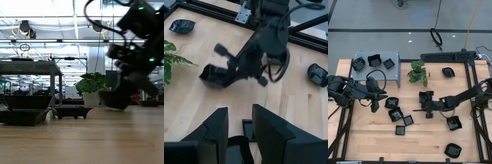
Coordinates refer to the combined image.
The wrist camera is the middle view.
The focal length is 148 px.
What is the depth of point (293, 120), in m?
0.45
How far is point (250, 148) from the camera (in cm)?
38.6
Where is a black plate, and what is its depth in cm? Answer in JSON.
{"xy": [246, 129], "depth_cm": 41.1}
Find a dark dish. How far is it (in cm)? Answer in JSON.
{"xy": [212, 76], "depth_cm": 44.6}
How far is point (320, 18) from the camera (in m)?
0.59
